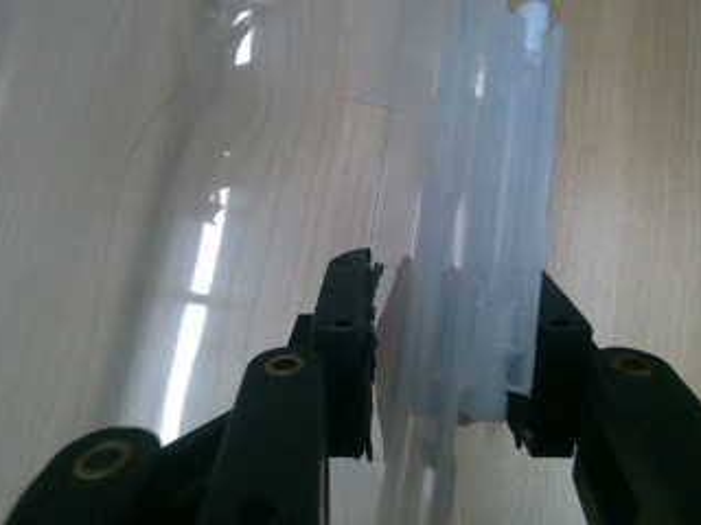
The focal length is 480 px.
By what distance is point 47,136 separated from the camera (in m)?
0.16

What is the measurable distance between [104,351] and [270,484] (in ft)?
0.39

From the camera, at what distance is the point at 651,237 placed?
0.551 ft

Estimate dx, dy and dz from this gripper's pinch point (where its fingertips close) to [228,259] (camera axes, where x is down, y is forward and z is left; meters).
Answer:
(-0.008, 0.043, 0.056)

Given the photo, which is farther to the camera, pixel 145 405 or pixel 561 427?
pixel 145 405

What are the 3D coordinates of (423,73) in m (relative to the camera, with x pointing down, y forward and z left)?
(-0.069, 0.171, -0.027)

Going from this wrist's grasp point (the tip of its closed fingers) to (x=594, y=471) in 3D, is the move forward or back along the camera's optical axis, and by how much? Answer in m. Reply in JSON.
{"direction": "back", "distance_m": 0.046}

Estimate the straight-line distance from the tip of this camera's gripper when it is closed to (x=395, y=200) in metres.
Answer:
0.06

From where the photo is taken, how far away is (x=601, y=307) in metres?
0.16

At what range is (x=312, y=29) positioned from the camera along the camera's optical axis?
0.17m

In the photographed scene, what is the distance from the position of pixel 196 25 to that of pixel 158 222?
0.07 meters

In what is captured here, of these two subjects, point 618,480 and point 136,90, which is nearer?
point 618,480

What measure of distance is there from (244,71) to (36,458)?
137 millimetres

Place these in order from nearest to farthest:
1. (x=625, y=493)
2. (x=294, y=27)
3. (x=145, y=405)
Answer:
(x=625, y=493), (x=145, y=405), (x=294, y=27)

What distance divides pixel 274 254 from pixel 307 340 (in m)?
0.08

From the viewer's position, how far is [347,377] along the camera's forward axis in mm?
75

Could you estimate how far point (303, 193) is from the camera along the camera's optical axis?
0.16 meters

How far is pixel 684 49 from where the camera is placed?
7.13 inches

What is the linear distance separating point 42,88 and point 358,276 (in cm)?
13.6

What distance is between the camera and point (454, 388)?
7.3 centimetres

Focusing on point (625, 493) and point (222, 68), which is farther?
point (222, 68)

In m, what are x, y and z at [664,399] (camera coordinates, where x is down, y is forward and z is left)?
(0.018, 0.060, -0.042)

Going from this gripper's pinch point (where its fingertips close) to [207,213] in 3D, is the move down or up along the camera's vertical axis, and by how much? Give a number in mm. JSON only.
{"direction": "up", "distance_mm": 22}

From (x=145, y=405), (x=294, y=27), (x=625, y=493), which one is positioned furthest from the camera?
(x=294, y=27)

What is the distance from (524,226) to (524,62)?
0.084ft

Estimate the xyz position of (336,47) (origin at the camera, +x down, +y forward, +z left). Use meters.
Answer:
(-0.077, 0.170, 0.005)

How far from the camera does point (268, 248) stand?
15.7 centimetres
